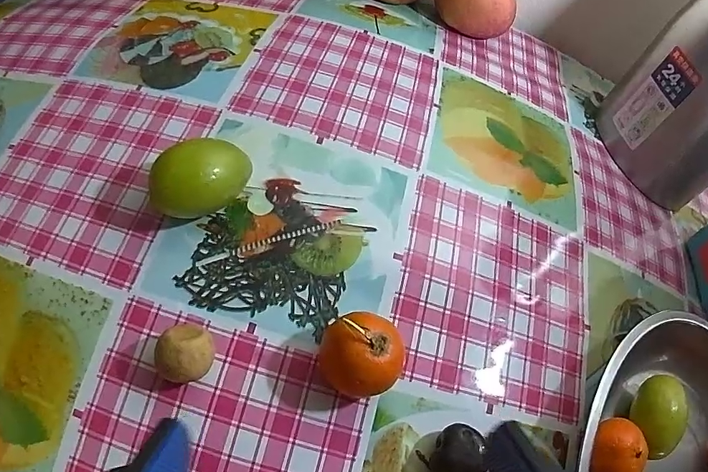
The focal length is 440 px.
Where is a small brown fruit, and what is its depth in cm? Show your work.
Pixel: (184, 354)
Edges: (184, 322), (184, 384)
Size in pixels = 384 - 322 = 62 px
True size ≈ 2.6 cm
Distance from the camera = focal length × true size / size in pixels = 440 × 2.6 / 62 = 18.5 cm
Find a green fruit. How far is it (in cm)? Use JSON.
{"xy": [200, 178], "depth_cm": 18.8}
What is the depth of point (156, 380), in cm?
18.3
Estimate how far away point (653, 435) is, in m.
0.192
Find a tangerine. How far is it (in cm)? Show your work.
Pixel: (361, 354)
Edges: (318, 355), (406, 355)
Size in pixels = 406 - 318 = 88 px
True size ≈ 3.7 cm
Distance from the camera = focal length × true size / size in pixels = 440 × 3.7 / 88 = 18.5 cm
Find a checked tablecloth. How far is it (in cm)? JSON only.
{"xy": [270, 458], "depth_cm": 18.1}
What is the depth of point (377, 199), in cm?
24.1
